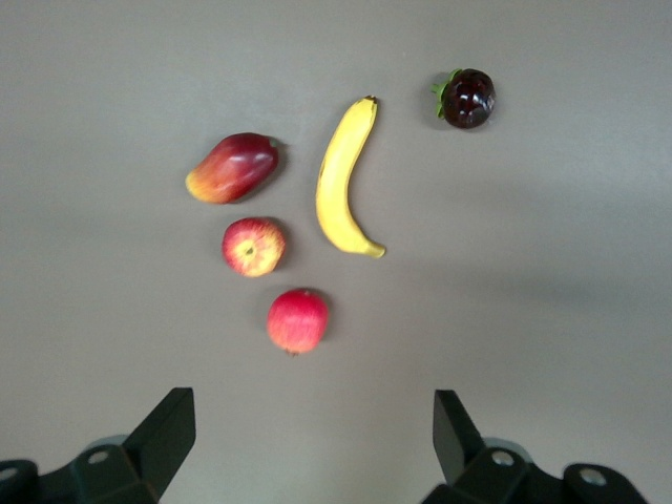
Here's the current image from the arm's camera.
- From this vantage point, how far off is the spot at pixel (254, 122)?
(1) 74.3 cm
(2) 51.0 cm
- (2) 51.0 cm
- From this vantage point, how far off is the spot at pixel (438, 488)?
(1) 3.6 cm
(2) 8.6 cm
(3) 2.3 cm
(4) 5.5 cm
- (2) 8.6 cm
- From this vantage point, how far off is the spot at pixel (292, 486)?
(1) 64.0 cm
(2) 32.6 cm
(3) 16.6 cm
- (1) 64.0 cm
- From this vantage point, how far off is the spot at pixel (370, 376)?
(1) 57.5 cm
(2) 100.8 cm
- (1) 57.5 cm
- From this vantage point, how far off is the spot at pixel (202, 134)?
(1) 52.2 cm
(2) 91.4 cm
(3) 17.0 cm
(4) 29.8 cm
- (1) 52.2 cm
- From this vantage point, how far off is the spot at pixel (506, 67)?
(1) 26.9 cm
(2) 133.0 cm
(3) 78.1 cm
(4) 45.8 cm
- (4) 45.8 cm
